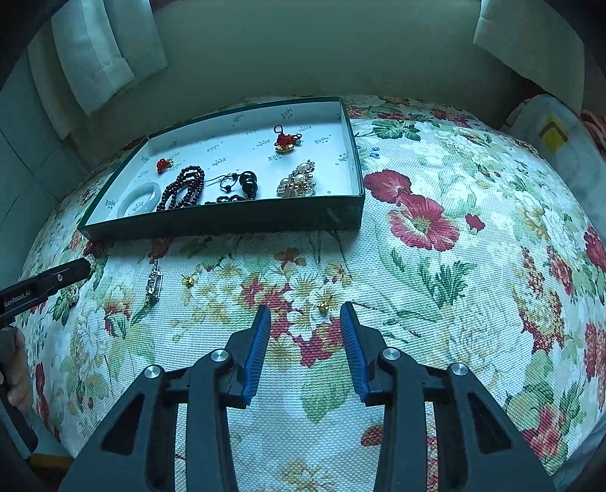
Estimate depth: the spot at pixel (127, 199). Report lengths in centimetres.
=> 23.2 centimeters.
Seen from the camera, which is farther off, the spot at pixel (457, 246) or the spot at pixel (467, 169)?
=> The spot at pixel (467, 169).
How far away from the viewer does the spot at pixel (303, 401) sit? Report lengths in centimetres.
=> 11.1 centimeters.
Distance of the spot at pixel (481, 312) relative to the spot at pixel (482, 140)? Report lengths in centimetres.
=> 29.3 centimeters.
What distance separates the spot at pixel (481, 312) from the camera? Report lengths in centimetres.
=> 12.3 centimeters.
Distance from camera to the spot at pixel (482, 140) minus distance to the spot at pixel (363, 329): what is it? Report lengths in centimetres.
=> 15.9 centimeters.
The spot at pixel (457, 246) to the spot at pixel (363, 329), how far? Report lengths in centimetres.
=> 12.1 centimeters.
